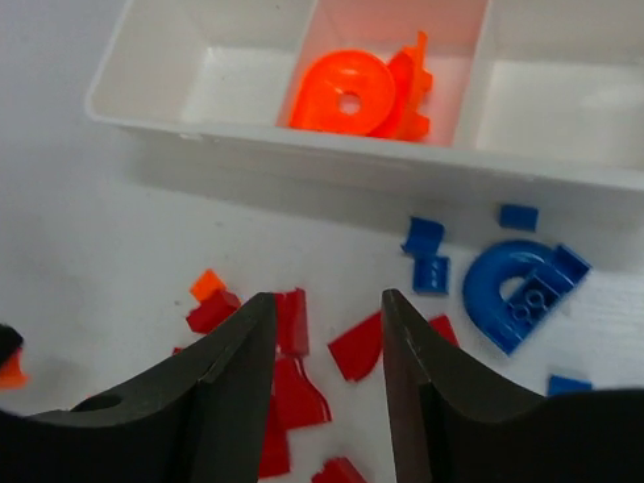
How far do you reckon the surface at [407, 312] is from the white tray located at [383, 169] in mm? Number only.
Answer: 107
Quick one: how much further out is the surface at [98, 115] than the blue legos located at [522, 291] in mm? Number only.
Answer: 62
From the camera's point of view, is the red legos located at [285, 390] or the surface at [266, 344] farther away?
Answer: red legos located at [285, 390]
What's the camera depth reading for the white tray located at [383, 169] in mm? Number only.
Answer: 218
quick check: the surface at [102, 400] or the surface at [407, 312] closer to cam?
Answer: surface at [102, 400]
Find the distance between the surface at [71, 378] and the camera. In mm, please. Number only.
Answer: 301
